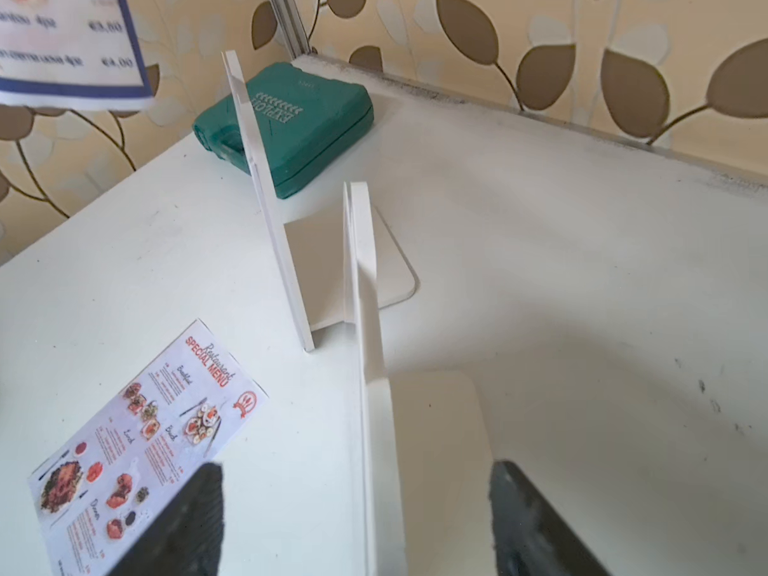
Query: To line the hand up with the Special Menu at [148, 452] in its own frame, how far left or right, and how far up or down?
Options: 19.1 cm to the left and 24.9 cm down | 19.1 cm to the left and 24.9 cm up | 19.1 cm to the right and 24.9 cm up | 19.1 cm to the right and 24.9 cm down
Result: 19.1 cm to the left and 24.9 cm down
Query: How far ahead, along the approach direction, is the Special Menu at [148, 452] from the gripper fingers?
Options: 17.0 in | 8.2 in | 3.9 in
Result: 8.2 in
